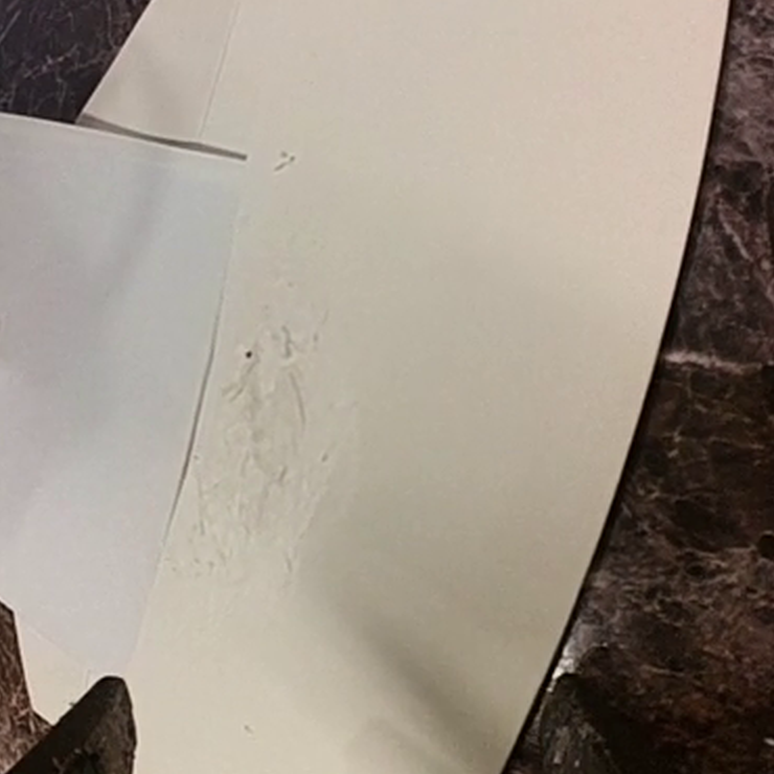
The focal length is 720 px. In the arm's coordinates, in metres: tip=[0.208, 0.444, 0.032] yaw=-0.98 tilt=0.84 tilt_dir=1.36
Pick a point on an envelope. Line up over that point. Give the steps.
Envelope: at (482, 222)
Going straight down, the gripper lands at: (417, 677)
Gap right in the picture ≈ 0.013 m
Gap up in the picture ≈ 0.073 m
Picture right, in the arm's axes = (cos(yaw), sin(yaw)) = (cos(-0.98), sin(-0.98)) = (0.557, -0.830)
Picture up, in the arm's axes = (-sin(yaw), cos(yaw)) = (0.830, 0.557)
Move = gap right × picture right + gap up × picture up = 0.013 × (0.557, -0.830) + 0.073 × (0.830, 0.557) = (0.068, 0.030) m
New position = tip + move = (0.208, 0.444) + (0.068, 0.030) = (0.276, 0.474) m
Distance to move = √(0.068² + 0.030²) = 0.074 m
Lined up to begin with (within 0.02 m)? 0.074 ≥ 0.02, so no
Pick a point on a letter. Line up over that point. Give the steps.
Letter: at (74, 352)
Going straight down, the gripper lands at: (417, 677)
Gap right in the picture ≈ -0.094 m
Gap up in the picture ≈ 0.061 m
Picture right, in the arm's axes = (cos(yaw), sin(yaw)) = (cos(-0.98), sin(-0.98)) = (0.557, -0.830)
Picture up, in the arm's axes = (-sin(yaw), cos(yaw)) = (0.830, 0.557)
Move = gap right × picture right + gap up × picture up = -0.094 × (0.557, -0.830) + 0.061 × (0.830, 0.557) = (-0.002, 0.112) m
New position = tip + move = (0.208, 0.444) + (-0.002, 0.112) = (0.206, 0.556) m
Distance to move = √((-0.002)² + 0.112²) = 0.112 m
Lined up to begin with (within 0.02 m)? 0.112 ≥ 0.02, so no
